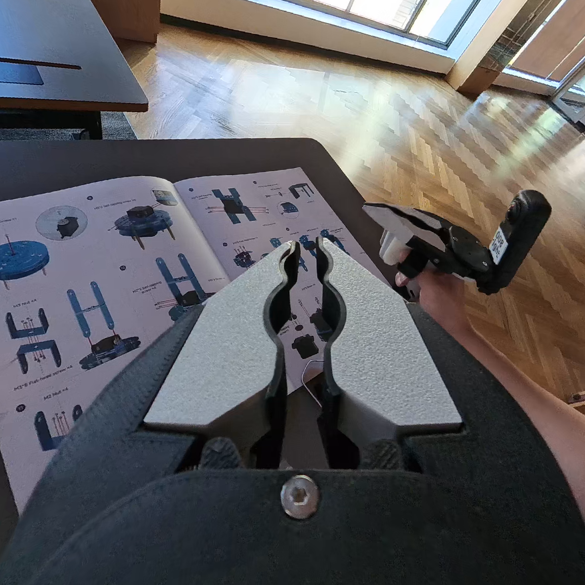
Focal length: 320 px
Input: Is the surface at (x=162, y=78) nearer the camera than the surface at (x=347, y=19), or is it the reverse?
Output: the surface at (x=162, y=78)
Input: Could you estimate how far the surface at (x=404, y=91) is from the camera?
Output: 4.02 meters
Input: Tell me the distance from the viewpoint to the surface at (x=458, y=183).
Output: 3.22 meters
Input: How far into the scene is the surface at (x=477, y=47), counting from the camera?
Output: 4.58 meters
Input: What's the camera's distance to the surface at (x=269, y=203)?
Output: 0.45 meters
